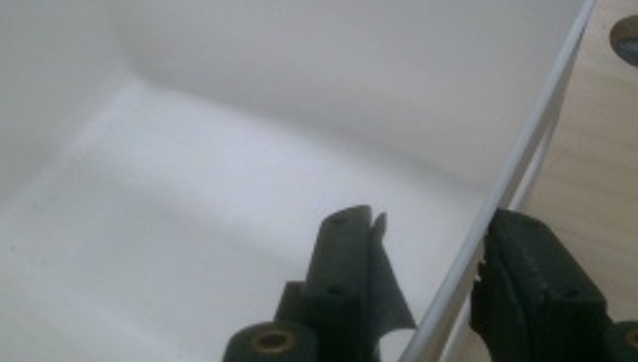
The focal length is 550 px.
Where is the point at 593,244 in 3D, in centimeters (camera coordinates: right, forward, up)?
(12.7, 24.1, -2.9)

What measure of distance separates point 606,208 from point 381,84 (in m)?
0.12

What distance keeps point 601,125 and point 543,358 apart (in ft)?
0.80

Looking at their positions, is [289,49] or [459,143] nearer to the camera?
[459,143]

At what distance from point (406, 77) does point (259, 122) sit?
8.9 centimetres

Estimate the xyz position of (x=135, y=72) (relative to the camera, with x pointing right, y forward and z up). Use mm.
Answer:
(-102, 327, 61)

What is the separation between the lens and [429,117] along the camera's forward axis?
10.08 inches

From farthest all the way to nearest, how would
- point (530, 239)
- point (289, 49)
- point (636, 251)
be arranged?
1. point (289, 49)
2. point (636, 251)
3. point (530, 239)

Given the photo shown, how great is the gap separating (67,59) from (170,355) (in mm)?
166

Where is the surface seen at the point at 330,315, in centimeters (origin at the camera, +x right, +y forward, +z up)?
(0.2, 7.4, -1.8)

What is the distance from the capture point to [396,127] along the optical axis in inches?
10.54

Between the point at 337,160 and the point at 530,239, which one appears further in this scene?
the point at 337,160

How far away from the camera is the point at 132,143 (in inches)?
12.18

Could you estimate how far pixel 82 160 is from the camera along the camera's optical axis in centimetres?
30.8

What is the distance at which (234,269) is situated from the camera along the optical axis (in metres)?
0.26

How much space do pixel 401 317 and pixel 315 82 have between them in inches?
8.12

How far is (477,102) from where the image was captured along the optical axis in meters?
0.24

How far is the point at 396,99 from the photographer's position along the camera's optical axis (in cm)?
26.1

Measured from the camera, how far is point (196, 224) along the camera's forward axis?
275 mm

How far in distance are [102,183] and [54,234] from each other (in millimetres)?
34

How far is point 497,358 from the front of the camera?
0.279 feet

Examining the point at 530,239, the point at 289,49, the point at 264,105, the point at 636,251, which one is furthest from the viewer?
the point at 264,105

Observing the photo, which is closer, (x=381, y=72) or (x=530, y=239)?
(x=530, y=239)
